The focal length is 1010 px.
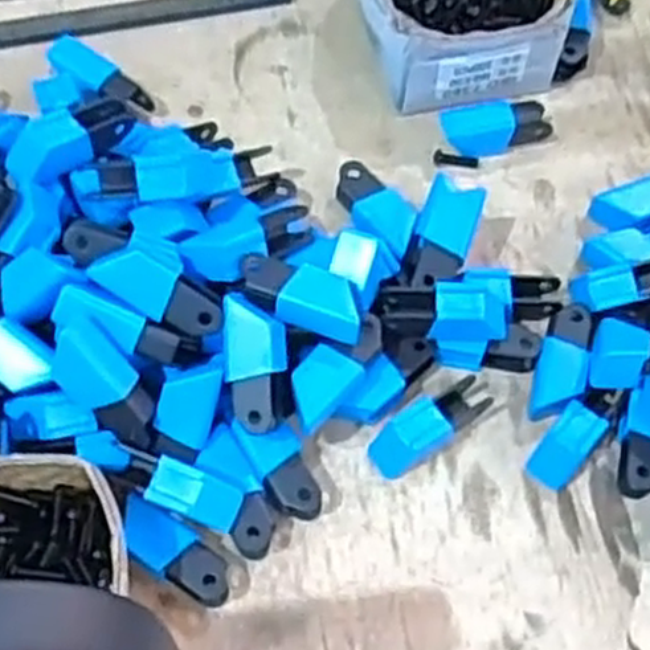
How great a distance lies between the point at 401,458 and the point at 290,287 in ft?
0.43

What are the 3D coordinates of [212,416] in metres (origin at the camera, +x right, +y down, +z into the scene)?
(-0.072, 0.059, 0.646)

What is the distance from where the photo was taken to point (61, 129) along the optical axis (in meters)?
0.69

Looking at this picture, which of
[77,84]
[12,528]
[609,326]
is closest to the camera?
[12,528]

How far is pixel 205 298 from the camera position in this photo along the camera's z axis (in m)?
0.63

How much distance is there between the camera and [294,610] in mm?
622

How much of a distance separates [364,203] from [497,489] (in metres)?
0.23

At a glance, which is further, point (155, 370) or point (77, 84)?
point (77, 84)

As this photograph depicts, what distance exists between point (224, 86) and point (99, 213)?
0.19 m

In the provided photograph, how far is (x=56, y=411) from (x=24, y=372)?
0.03 metres

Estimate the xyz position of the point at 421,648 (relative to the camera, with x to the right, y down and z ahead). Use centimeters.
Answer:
(6.0, 20.0, 61.6)

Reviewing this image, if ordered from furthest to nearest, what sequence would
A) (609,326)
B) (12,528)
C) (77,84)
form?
(77,84) → (609,326) → (12,528)

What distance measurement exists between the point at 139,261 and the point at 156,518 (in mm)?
160

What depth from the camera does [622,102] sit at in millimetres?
853

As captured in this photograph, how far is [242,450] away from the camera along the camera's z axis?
647 millimetres

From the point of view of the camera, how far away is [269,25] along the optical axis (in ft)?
2.85

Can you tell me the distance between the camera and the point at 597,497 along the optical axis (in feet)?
2.21

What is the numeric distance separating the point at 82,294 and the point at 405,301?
0.21m

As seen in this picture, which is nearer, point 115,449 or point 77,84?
point 115,449

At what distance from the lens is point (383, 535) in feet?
2.14

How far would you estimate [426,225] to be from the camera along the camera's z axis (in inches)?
28.17

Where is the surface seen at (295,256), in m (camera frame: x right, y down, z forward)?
(-0.019, -0.045, 0.670)
